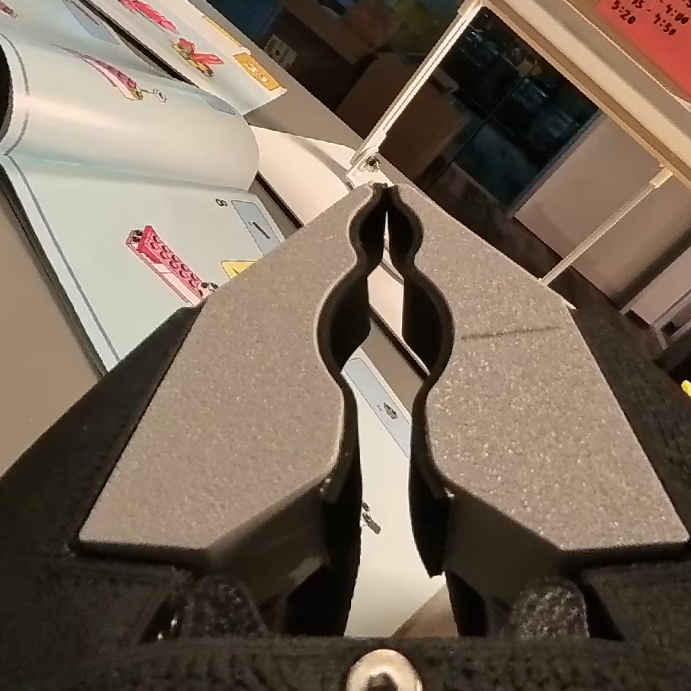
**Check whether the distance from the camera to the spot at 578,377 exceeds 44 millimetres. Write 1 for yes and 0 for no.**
1

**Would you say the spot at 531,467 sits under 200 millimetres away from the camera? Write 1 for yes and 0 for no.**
1

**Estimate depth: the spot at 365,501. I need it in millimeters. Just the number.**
229

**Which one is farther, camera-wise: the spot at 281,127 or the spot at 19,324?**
spot at 281,127

